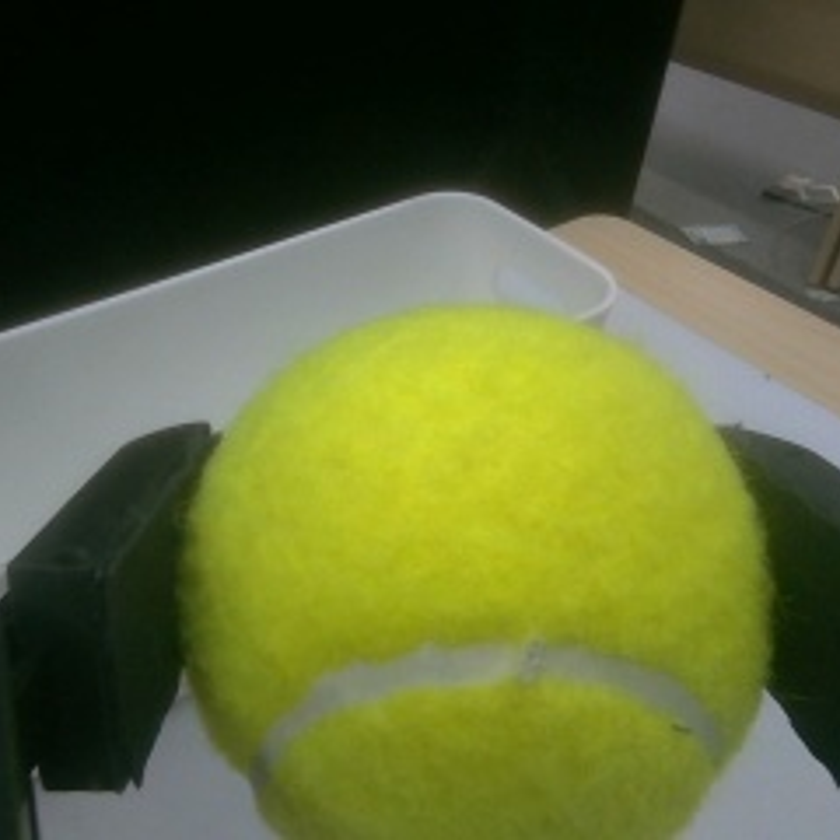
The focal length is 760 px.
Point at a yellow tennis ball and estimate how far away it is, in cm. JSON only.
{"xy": [477, 575], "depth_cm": 6.8}
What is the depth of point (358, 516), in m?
0.07
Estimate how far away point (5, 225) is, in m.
1.12
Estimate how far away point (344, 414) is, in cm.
7.7
